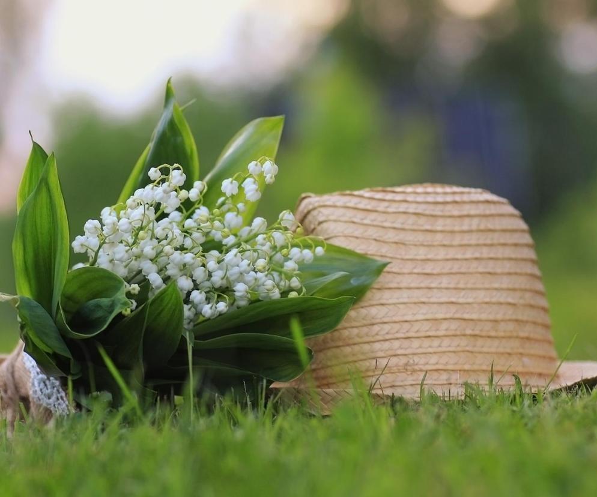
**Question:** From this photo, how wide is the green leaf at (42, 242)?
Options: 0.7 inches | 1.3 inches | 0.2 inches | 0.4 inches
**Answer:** 1.3 inches

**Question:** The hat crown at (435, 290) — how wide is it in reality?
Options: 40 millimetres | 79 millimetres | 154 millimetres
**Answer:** 154 millimetres

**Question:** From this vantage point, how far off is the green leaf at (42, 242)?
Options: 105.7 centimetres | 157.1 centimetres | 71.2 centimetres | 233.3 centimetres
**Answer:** 71.2 centimetres

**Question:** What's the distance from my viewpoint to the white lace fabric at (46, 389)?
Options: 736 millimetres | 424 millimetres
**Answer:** 736 millimetres

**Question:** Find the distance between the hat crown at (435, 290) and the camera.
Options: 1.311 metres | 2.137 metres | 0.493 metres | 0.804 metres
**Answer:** 0.804 metres

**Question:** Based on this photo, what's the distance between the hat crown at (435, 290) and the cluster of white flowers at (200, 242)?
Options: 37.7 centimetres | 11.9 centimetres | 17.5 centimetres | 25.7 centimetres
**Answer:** 17.5 centimetres

